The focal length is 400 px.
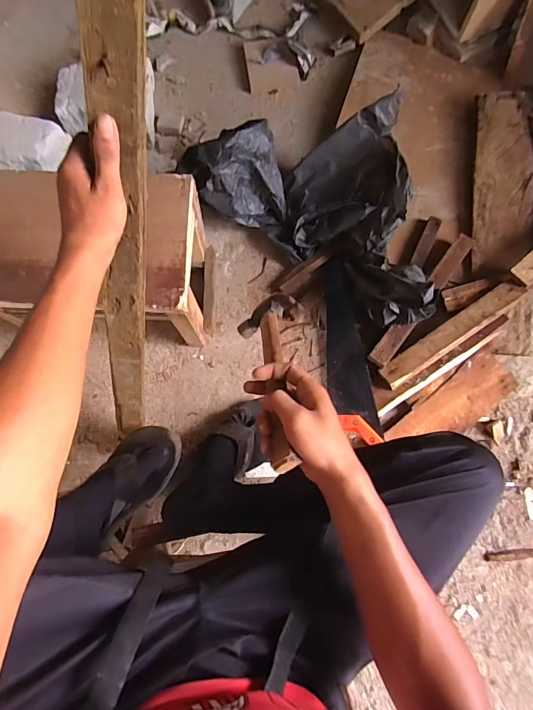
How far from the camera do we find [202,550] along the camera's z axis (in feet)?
2.389

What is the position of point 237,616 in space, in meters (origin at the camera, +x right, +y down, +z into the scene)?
(-0.030, 0.269, 0.385)

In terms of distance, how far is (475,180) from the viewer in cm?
86.8

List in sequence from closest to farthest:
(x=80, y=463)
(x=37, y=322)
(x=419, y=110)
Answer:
(x=37, y=322) → (x=80, y=463) → (x=419, y=110)

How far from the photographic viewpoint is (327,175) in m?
0.808

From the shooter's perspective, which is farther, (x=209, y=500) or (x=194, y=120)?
(x=194, y=120)

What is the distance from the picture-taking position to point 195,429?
747 mm

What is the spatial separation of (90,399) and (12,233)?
312mm

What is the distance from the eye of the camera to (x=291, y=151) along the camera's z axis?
36.55 inches

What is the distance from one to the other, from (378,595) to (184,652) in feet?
0.617

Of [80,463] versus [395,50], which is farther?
[395,50]

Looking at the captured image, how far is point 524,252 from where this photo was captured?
2.617 feet

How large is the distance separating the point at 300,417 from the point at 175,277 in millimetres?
331

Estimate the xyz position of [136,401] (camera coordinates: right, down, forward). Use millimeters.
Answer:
(-207, 76, 615)

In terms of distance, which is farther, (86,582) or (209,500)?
(209,500)

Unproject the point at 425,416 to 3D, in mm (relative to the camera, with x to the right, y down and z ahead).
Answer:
(306, 122, 768)

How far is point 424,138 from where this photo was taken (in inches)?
35.43

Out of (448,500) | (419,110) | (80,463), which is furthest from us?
(419,110)

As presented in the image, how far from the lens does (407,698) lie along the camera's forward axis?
33.4 centimetres

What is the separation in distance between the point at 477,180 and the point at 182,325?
2.273ft

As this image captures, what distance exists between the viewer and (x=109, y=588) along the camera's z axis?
0.348 metres

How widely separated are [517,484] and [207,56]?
3.816ft

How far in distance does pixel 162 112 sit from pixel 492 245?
765 millimetres
